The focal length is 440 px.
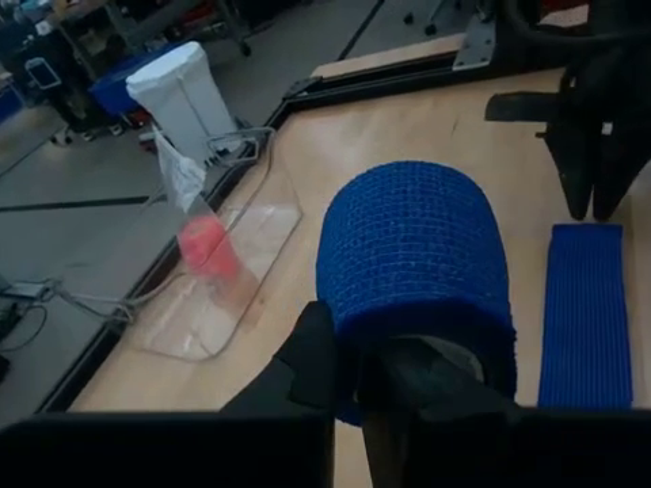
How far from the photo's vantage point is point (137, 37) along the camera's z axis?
3126 mm

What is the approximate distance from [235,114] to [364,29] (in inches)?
48.29

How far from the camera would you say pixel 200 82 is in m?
2.359

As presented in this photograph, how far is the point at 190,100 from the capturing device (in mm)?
2348

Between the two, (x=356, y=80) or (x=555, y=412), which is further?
(x=356, y=80)

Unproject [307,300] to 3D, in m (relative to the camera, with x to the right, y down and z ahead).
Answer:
(-0.018, 0.055, 0.428)

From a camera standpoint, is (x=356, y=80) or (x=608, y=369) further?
(x=356, y=80)

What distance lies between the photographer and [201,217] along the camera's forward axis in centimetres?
47.4

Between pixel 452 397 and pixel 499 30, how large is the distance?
645mm

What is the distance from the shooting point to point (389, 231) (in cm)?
10.0

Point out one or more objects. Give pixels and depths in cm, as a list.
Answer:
- bandage (410,265): 9.3 cm

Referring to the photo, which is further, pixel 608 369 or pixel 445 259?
pixel 608 369

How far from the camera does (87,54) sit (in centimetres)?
326.0

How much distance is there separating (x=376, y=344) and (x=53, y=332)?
7.577ft

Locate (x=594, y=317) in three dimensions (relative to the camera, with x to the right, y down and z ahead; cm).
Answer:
(19.0, 5.2, 31.7)

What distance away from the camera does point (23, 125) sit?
470.6 cm

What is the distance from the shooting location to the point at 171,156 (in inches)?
16.86

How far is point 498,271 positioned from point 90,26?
4081 mm
